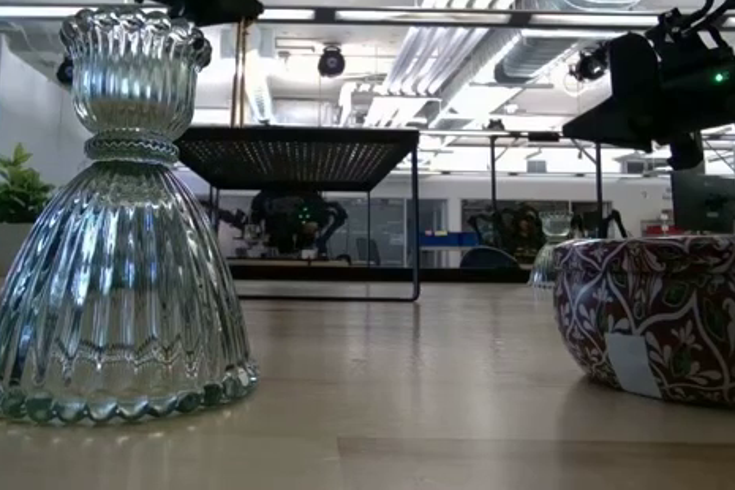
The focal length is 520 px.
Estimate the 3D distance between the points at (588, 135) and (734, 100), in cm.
11.6
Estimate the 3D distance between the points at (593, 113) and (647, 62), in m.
0.102
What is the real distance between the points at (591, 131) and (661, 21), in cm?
11.0
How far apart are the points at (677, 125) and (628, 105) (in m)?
0.068
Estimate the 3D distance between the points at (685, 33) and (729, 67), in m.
0.047
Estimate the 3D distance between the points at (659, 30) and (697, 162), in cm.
14.6
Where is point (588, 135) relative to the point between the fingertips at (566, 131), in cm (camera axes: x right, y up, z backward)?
0.7, -0.7, 2.9
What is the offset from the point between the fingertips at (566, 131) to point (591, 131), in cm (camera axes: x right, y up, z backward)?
0.9, -0.4, 3.1
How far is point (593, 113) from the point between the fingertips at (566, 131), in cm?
3.4
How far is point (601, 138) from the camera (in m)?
0.512
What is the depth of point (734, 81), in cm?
42.2
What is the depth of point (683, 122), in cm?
44.9
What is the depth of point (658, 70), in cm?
43.3
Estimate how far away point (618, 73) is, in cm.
42.8
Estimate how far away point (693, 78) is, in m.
0.445
